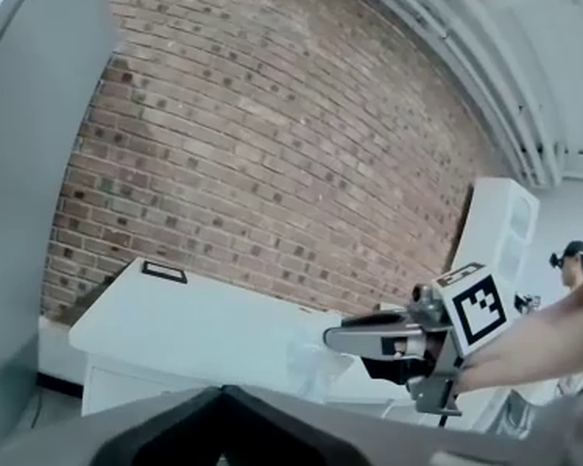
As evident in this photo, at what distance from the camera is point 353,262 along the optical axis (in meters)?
1.24

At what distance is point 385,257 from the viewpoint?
52.98 inches

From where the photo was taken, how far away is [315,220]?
3.624 feet

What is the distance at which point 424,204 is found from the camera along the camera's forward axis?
1.46 metres

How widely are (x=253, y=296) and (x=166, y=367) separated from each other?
0.63 metres

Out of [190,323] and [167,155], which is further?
[167,155]

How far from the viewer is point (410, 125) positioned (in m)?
1.34

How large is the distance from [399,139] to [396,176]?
0.21 meters

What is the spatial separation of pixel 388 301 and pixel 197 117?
1.40 metres

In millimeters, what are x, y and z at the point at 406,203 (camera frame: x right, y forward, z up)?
(653, 1373, 178)

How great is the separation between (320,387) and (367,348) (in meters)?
0.07

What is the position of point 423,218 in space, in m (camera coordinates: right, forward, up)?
(0.812, 1.463, 0.102)

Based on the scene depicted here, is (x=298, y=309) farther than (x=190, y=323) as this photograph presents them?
Yes

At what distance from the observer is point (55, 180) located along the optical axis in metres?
0.52

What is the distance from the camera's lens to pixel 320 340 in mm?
251

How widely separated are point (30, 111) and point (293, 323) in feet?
3.28

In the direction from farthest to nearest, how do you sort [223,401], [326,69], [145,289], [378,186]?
[378,186] > [326,69] > [145,289] > [223,401]

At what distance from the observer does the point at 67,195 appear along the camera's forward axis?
0.63 m

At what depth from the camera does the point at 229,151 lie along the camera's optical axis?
2.950 feet

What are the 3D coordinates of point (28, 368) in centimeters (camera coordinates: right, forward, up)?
(-100.4, 45.0, -50.7)

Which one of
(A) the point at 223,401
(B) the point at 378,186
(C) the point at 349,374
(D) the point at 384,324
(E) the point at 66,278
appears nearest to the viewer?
(A) the point at 223,401

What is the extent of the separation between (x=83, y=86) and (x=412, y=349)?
3.305 ft

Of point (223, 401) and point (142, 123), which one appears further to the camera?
point (142, 123)
